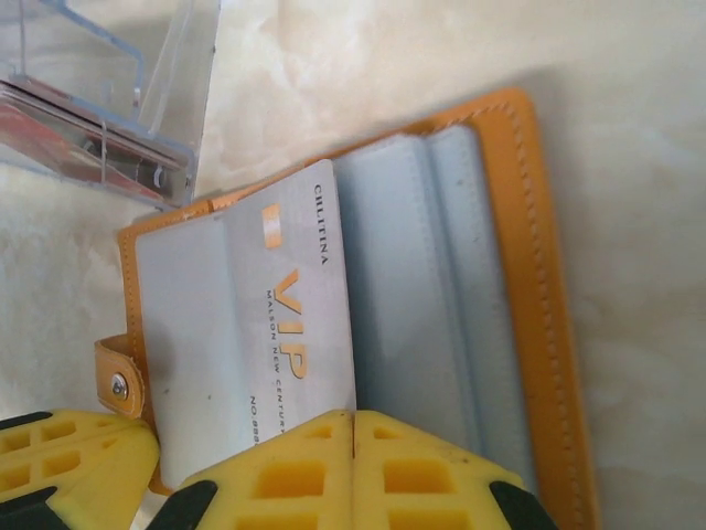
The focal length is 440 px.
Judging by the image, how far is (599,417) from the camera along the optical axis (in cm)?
8.4

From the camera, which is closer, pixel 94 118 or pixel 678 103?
pixel 678 103

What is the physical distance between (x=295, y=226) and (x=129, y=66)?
0.395 feet

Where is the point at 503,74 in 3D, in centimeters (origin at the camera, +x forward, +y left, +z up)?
(9.3, -3.2, 4.2)

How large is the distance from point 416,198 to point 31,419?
0.16 metres

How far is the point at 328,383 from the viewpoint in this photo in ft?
0.34

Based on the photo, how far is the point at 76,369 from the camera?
0.684 feet

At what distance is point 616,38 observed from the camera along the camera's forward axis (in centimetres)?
8.1

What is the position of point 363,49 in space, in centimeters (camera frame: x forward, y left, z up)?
(11.3, -0.3, 5.8)

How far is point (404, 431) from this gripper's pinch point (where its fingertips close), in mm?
17

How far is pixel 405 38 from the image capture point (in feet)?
0.35

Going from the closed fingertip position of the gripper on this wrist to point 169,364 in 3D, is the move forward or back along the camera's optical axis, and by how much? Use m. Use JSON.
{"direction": "forward", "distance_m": 0.058}

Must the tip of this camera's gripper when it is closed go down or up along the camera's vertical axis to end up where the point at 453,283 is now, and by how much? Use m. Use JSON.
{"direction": "up", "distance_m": 0.033}

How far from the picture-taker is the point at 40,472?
0.434ft

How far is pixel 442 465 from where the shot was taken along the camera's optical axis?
69 mm

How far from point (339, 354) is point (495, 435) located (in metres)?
0.04

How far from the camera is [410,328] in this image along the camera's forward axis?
93mm

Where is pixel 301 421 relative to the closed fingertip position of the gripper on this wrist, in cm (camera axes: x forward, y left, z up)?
(1.8, 1.4, -0.3)

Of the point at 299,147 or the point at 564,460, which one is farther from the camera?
the point at 299,147

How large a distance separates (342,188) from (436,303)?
0.04m

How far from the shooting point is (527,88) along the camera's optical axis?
3.55 inches

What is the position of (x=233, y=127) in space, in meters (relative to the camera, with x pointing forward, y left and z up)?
(0.142, 0.039, 0.047)

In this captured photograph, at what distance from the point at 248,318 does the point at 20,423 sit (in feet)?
0.34

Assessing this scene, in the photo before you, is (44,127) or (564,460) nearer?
(564,460)

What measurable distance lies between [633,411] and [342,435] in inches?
2.16
